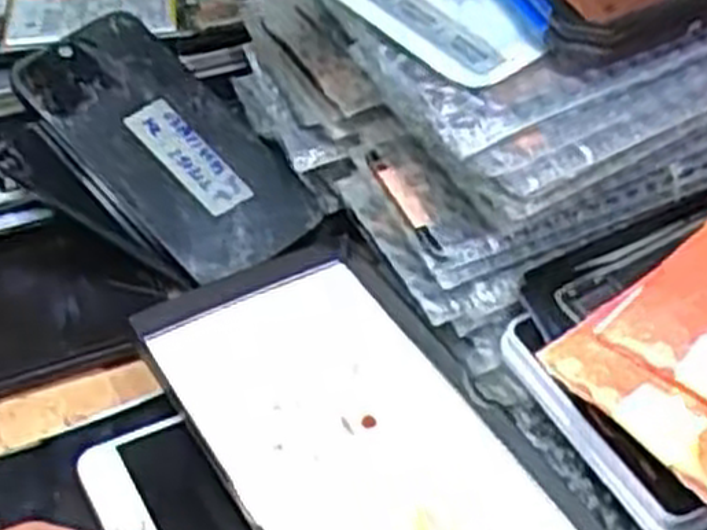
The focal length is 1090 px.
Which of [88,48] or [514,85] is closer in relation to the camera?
[514,85]

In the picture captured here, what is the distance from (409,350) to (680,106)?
14.5 cm

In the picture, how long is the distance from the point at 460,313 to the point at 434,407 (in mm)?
42

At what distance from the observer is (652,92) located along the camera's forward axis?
15.67 inches

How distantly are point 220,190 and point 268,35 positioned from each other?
0.243 ft

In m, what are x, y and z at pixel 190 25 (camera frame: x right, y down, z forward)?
(-0.085, -0.125, 0.563)

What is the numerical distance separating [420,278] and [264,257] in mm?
80

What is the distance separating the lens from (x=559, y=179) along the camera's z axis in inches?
15.28

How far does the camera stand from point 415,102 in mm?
395

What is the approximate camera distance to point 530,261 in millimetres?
432

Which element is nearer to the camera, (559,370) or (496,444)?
(559,370)

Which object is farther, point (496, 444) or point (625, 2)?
point (496, 444)

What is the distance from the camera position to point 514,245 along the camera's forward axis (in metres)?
0.43

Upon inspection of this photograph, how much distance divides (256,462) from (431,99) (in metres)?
0.15

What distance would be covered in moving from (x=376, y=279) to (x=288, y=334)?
1.99 inches

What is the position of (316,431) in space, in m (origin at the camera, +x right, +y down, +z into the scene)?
(-0.015, 0.067, 0.433)

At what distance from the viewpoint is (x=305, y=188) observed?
512 mm

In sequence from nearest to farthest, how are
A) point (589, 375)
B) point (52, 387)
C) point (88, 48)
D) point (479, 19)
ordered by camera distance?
point (589, 375)
point (479, 19)
point (52, 387)
point (88, 48)

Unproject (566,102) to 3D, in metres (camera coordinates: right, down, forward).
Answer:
(0.072, -0.056, 0.384)

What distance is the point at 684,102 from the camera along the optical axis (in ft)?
1.33

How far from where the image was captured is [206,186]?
0.50 meters

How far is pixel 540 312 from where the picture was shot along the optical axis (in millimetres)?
423

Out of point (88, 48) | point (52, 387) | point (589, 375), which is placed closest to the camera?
point (589, 375)
